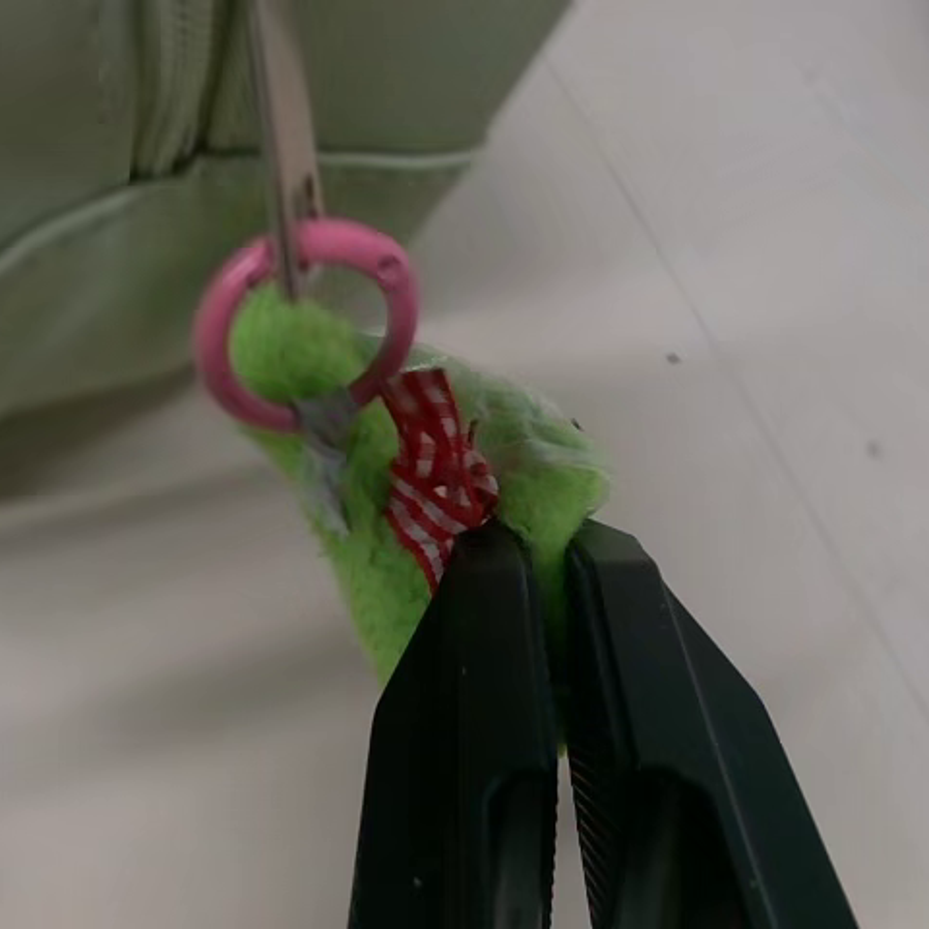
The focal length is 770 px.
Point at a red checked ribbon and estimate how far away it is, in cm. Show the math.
Pixel: (446, 492)
Edges: (391, 494), (478, 453)
Size in pixels = sqrt((478 - 391)^2 + (494 - 453)^2) = 96 px
True size ≈ 1.2 cm
Depth = focal length * true size / size in pixels = 770 * 1.2 / 96 = 9.6 cm
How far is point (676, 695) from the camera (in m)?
0.065
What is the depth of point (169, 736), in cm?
13.3
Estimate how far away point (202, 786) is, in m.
0.132
